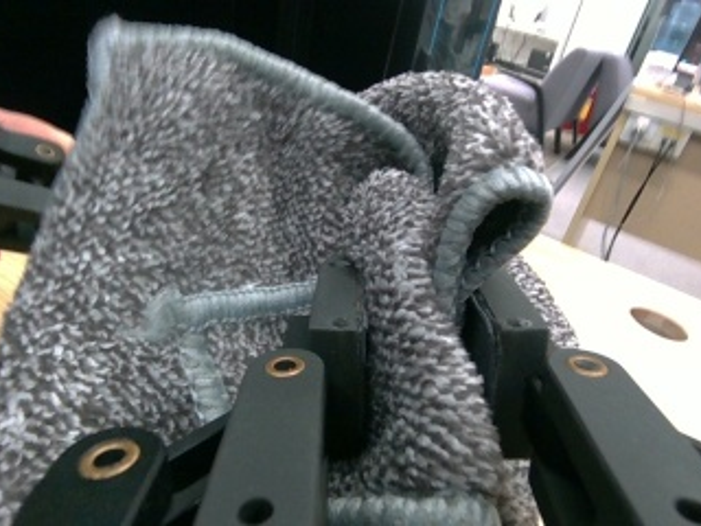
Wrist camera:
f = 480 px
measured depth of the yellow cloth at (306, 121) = can't see any yellow cloth
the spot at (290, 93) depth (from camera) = 4 in
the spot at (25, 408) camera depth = 3 in
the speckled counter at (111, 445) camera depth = can't see any speckled counter
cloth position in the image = (235, 253)
